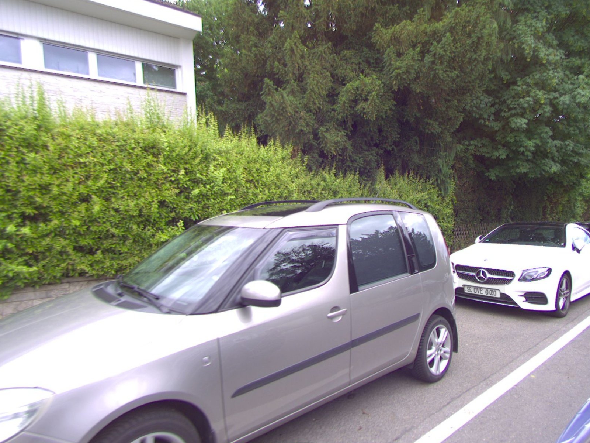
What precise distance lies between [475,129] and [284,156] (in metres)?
8.74

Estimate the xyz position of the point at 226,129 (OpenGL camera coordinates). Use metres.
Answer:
(-1.16, 1.51, -6.27)

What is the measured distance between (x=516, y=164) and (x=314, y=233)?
1010 centimetres

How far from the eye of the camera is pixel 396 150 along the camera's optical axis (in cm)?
893

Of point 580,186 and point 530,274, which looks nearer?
point 530,274

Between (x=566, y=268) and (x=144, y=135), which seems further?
(x=566, y=268)

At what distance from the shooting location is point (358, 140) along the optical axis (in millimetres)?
8081

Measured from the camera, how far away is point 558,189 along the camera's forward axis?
1630 centimetres

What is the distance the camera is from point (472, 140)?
1056cm

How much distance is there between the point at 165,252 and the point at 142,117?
2925 mm

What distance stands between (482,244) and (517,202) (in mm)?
9343

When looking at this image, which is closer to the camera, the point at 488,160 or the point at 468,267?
the point at 468,267

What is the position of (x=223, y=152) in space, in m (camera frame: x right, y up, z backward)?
(-1.15, 1.08, -5.93)

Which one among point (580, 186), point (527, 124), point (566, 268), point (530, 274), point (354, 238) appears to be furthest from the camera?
point (580, 186)

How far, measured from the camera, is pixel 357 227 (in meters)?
2.92

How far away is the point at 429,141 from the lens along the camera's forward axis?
9973mm

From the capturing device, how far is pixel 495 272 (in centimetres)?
563

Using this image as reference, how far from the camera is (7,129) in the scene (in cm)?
423

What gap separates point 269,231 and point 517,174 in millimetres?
12146

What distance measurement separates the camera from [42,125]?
14.8 ft

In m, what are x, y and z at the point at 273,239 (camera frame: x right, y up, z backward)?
(-0.14, -0.11, -2.37)

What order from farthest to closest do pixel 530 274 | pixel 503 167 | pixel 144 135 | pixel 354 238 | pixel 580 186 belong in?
pixel 580 186, pixel 503 167, pixel 530 274, pixel 144 135, pixel 354 238

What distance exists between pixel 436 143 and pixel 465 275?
494 centimetres
